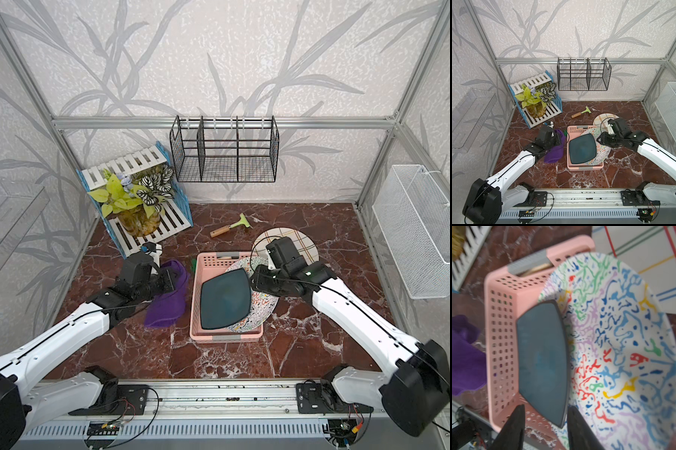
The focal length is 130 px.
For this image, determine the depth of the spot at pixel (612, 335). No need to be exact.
About 13 cm

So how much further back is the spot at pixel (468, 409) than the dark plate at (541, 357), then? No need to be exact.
About 19 cm

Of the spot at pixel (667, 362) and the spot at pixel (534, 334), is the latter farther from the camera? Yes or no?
Yes

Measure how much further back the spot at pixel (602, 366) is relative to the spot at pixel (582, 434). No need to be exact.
About 8 cm

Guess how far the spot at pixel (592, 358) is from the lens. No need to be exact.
About 15 cm

